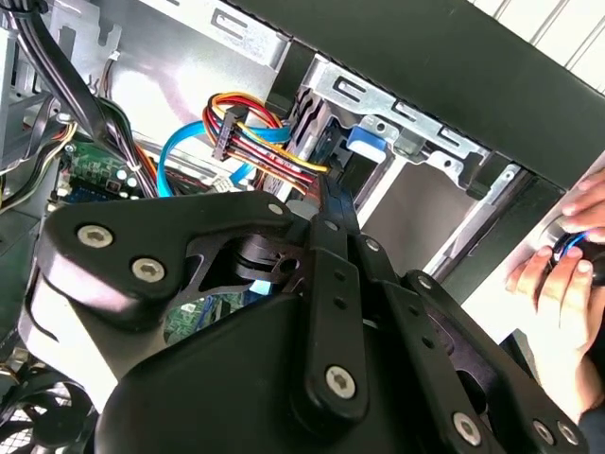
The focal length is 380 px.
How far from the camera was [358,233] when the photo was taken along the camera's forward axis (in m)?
0.133

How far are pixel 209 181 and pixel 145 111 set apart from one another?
75 millimetres

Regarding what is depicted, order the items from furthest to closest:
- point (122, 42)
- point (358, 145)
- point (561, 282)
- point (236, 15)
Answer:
1. point (561, 282)
2. point (122, 42)
3. point (358, 145)
4. point (236, 15)

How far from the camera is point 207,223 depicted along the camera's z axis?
0.298 feet

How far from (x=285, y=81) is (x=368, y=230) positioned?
0.198 meters

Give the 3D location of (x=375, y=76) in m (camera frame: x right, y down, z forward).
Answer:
(0.026, -0.052, 0.130)

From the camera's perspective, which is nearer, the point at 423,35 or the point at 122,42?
the point at 423,35

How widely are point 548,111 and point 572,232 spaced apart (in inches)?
10.94

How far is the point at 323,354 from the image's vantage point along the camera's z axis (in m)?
0.068

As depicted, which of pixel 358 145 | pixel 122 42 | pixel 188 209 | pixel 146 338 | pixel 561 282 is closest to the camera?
pixel 146 338

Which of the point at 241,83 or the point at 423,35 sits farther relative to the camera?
the point at 241,83

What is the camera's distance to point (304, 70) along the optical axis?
132 mm

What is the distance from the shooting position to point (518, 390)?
0.289 feet

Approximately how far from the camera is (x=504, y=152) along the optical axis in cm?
14.6

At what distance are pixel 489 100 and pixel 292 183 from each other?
0.083m

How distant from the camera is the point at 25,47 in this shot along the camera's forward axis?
0.160 meters

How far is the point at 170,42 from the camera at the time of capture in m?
0.274

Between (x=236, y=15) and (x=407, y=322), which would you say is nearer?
(x=407, y=322)

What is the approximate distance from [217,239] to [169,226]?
0.046ft

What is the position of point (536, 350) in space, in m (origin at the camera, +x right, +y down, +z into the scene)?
(0.266, 0.142, 0.419)

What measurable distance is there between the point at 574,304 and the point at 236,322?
1.291 feet

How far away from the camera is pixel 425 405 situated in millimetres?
69

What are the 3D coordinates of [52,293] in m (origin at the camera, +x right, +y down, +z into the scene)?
(-0.046, 0.013, 0.068)
